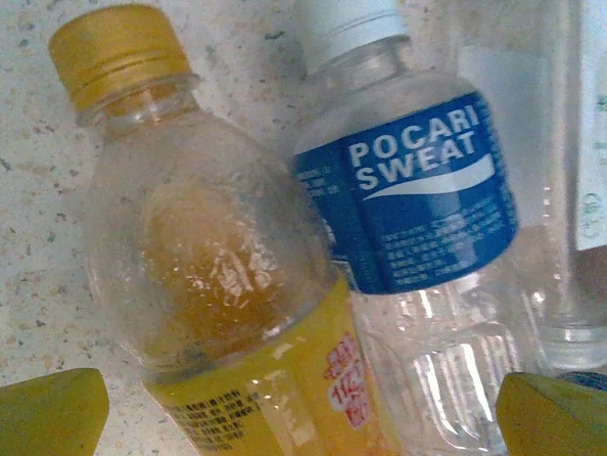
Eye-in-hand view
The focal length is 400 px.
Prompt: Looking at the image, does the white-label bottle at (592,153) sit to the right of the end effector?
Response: Yes.

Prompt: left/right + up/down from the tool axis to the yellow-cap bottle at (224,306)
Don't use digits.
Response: Left eighteen millimetres, up nineteen millimetres.

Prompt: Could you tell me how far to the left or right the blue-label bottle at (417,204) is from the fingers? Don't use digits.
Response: Right thirty millimetres.

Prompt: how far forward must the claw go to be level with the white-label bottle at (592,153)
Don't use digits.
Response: Seventy-four millimetres.

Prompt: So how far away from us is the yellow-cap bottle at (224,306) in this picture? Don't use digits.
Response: Ninety-one millimetres.

